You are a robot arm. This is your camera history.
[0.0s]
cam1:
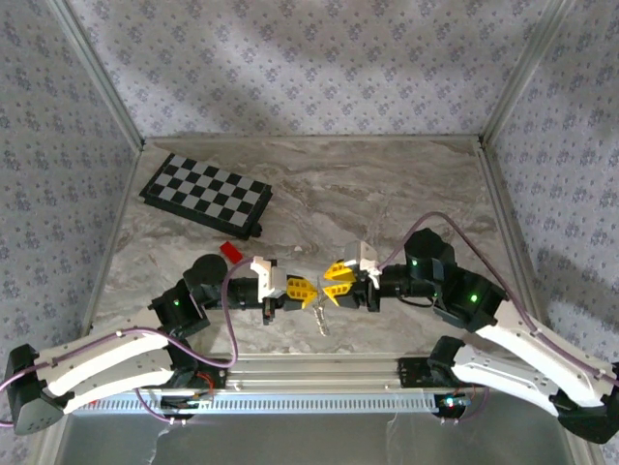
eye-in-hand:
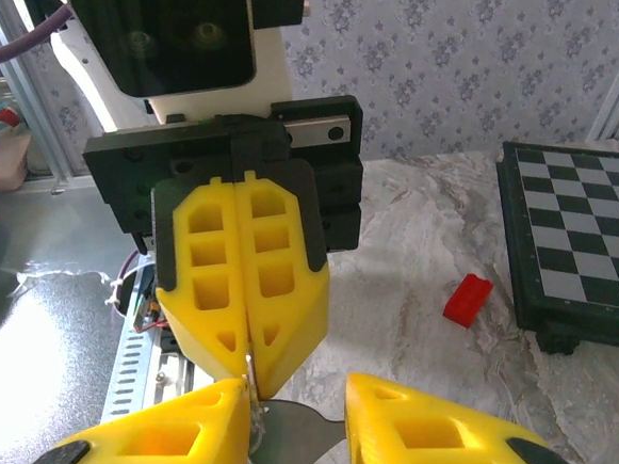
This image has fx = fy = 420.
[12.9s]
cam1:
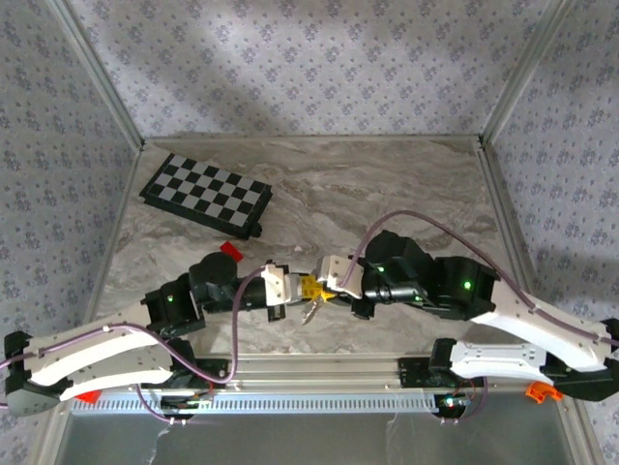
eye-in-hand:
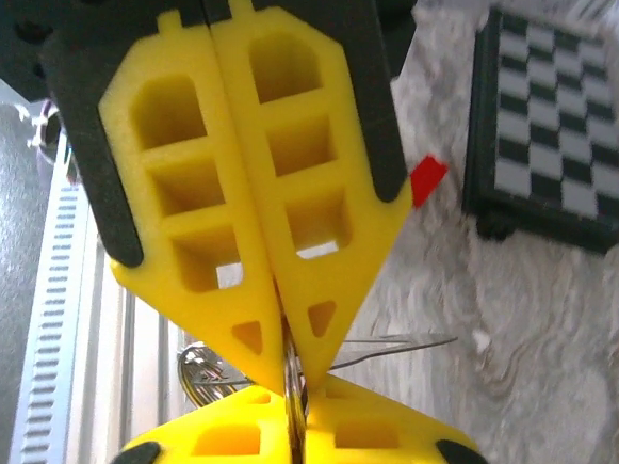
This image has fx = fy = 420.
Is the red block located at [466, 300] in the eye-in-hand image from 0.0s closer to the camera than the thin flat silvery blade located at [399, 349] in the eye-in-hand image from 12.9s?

No.

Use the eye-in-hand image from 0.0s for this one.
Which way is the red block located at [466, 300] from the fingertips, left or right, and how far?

Right 19.7 centimetres.

